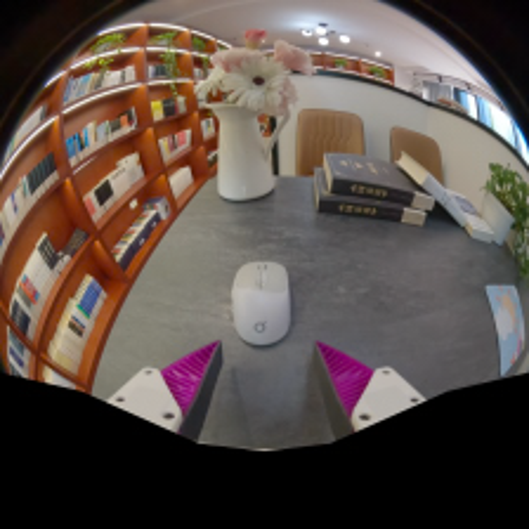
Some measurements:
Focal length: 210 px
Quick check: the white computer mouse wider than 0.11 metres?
No

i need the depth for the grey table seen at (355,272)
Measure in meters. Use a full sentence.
Along the camera's viewing axis, the grey table is 0.265 metres out.

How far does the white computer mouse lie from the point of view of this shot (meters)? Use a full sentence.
Relative to the camera, the white computer mouse sits at a depth of 0.203 metres.

